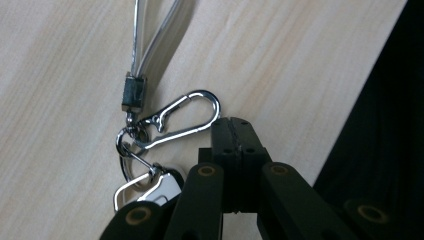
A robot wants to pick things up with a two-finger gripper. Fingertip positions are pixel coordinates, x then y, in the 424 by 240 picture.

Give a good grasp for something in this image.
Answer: [[106, 86], [171, 93]]

